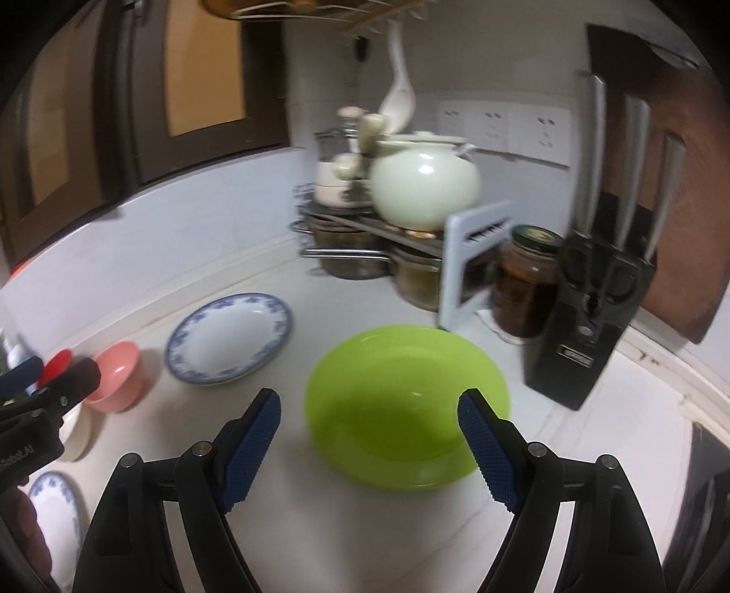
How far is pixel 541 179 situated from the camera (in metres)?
0.32

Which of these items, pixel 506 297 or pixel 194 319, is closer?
pixel 506 297

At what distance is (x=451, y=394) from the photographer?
281 mm

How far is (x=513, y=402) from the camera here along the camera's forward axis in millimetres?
267

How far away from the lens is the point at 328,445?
0.753 ft

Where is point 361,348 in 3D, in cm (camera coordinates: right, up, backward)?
(-0.9, -4.1, -33.5)

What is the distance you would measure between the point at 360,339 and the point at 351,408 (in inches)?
3.62

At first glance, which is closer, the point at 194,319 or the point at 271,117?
the point at 194,319

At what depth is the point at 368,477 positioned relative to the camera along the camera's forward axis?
20.4cm

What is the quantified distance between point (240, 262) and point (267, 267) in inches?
2.42

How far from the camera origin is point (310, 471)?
22.2 cm

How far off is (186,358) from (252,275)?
0.795ft

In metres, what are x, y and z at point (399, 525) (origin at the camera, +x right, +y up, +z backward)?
(0.025, -0.170, -0.178)

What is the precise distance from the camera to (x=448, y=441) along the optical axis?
0.774ft

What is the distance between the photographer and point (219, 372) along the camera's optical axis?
321 millimetres

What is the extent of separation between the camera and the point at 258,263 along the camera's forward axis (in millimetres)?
537

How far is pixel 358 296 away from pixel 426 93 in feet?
1.28

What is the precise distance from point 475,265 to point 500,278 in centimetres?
3.9

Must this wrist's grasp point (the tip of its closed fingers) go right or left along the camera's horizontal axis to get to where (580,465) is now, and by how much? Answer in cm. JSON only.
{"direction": "right", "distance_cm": 6.5}

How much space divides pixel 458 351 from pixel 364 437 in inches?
5.85

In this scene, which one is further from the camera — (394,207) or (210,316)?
(210,316)

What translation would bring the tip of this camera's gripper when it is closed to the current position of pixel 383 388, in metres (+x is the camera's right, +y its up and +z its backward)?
(0.014, -0.044, -0.167)

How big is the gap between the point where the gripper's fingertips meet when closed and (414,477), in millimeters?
129

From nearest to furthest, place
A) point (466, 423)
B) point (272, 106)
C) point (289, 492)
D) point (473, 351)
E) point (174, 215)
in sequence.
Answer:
point (466, 423) → point (289, 492) → point (473, 351) → point (174, 215) → point (272, 106)

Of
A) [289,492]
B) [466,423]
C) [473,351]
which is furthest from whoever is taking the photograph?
[473,351]

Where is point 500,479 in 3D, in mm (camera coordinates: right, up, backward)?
(39, -50, -67)

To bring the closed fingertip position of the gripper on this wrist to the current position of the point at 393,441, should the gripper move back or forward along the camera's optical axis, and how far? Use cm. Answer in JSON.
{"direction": "forward", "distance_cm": 11.3}
